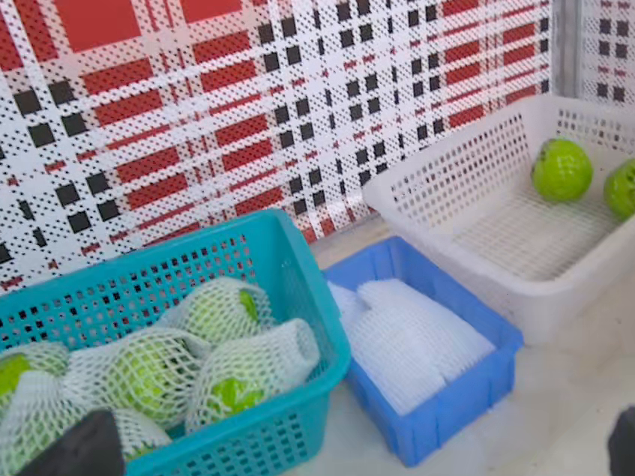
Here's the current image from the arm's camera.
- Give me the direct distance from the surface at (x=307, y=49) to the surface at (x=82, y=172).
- Approximately 29.2 cm.
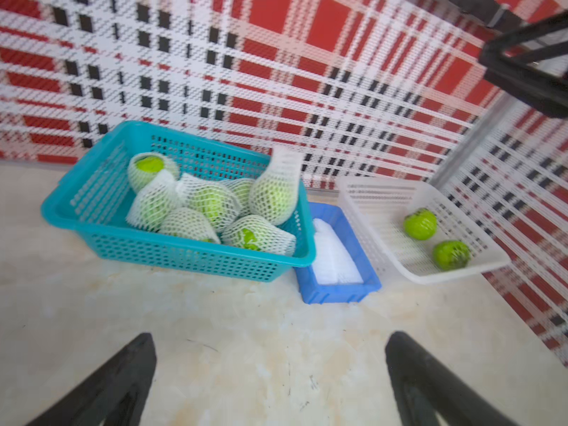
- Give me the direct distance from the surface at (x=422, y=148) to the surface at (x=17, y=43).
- Approximately 92.3 cm.
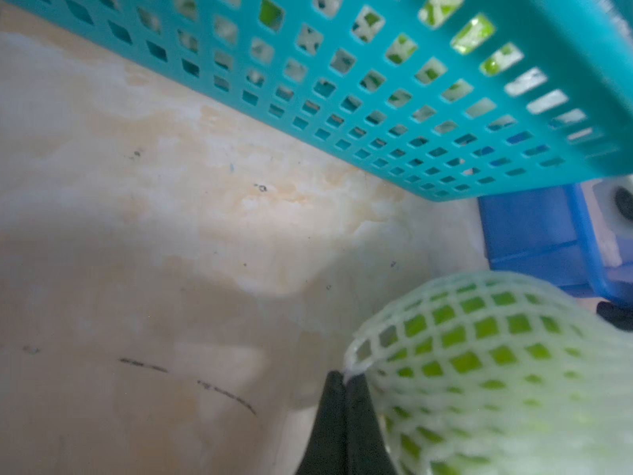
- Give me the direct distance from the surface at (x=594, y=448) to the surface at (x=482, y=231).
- Approximately 13.8 cm.
